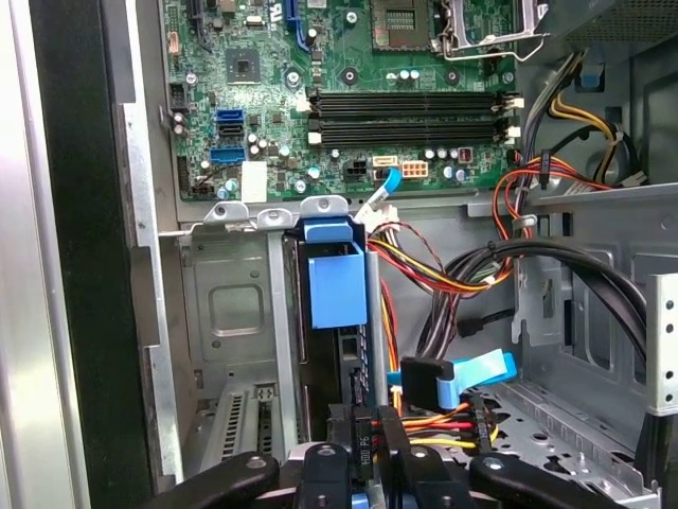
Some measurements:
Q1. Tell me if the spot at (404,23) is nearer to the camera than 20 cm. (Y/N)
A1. N

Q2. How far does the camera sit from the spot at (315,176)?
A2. about 28.3 cm

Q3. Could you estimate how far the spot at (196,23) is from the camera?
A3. about 27.0 cm

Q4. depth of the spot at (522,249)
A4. about 26.6 cm

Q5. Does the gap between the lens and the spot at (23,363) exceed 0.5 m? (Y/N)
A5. N

